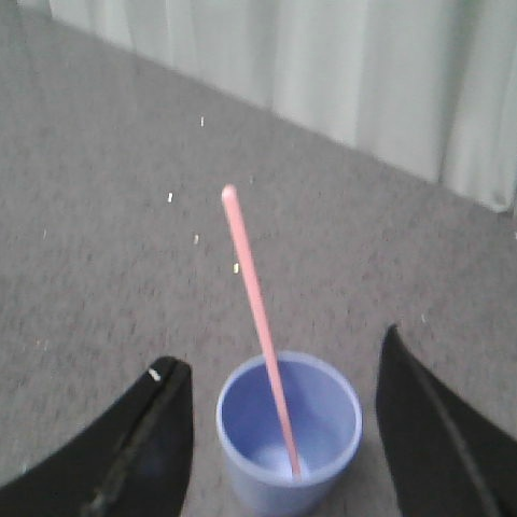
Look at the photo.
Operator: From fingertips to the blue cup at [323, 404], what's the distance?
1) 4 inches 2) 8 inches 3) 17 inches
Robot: 2)
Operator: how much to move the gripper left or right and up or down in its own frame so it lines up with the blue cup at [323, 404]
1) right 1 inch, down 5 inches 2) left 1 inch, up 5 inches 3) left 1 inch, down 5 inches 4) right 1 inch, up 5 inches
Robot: 1)
